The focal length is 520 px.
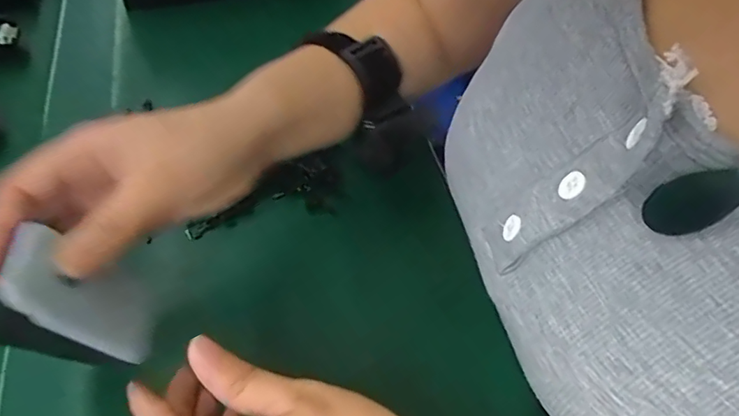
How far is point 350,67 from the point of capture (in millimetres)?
324

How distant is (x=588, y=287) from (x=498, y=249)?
4.5 centimetres

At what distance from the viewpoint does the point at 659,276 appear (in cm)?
16.8

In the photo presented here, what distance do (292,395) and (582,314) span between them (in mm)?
117

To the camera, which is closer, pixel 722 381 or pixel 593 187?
pixel 722 381

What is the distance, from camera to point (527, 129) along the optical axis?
0.745 feet

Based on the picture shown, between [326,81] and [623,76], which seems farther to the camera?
[326,81]

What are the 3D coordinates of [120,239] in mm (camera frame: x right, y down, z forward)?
(-113, 14, 233)

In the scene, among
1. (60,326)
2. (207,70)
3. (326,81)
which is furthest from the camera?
(207,70)

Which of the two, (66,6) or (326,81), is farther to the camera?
(66,6)

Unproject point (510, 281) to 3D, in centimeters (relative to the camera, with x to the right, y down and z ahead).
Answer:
(5.9, 3.1, 22.1)

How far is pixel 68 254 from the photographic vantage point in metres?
0.22

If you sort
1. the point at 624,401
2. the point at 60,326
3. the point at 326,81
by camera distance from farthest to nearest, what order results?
the point at 326,81 → the point at 60,326 → the point at 624,401

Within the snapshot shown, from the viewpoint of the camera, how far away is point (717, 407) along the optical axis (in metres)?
0.16

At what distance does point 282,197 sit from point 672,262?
0.865 feet

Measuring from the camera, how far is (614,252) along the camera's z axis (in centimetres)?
18.3

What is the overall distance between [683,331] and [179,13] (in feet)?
1.63

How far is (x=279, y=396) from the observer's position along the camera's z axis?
211 millimetres

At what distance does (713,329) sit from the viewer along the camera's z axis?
15.3cm

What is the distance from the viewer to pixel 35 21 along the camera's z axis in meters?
0.49

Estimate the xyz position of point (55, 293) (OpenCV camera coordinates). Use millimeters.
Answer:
(-127, 34, 206)

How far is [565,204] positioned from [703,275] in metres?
0.05

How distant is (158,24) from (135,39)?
1.73 inches
